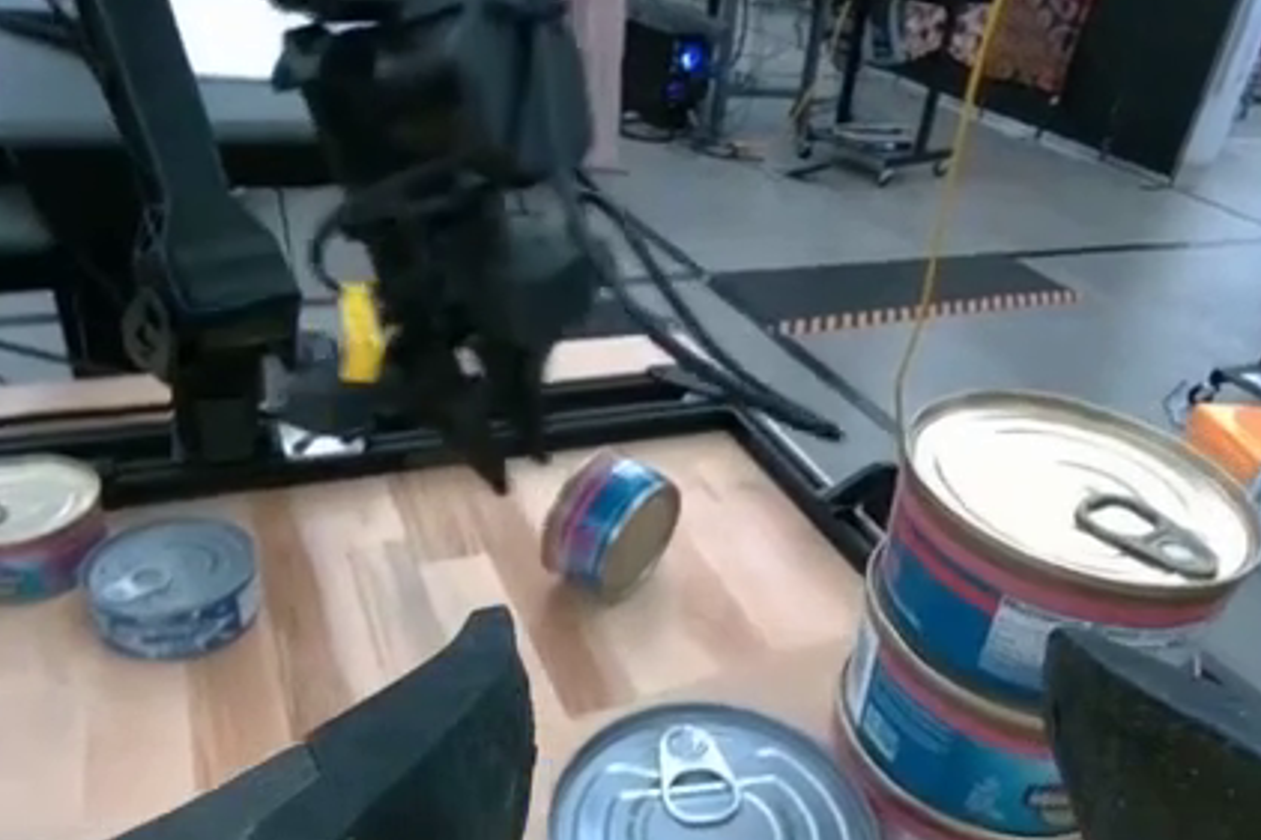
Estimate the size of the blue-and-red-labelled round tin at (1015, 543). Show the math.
True size ≈ 7.3 cm
Edges: (894, 507), (1223, 606)
Size in the image = √((1223 - 894)² + (606 - 507)²) = 344 px
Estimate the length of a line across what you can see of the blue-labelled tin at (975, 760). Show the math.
True size ≈ 6.7 cm
Edges: (855, 644), (1053, 835)
Size in the image = √((1053 - 855)² + (835 - 644)²) = 275 px
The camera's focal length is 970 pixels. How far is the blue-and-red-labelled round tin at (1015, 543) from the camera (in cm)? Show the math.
Distance = focal length · true size / size in the image = 970 · 7.3 / 344 = 20.6 cm
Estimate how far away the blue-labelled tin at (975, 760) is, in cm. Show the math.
Distance = focal length · true size / size in the image = 970 · 6.7 / 275 = 23.6 cm
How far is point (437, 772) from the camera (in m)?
0.076
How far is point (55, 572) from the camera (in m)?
0.519
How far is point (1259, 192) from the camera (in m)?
5.421
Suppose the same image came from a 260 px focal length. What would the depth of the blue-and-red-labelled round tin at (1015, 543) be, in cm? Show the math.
Distance = focal length · true size / size in the image = 260 · 7.3 / 344 = 5.5 cm
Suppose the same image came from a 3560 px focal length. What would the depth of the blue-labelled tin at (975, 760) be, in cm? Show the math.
Distance = focal length · true size / size in the image = 3560 · 6.7 / 275 = 86.7 cm
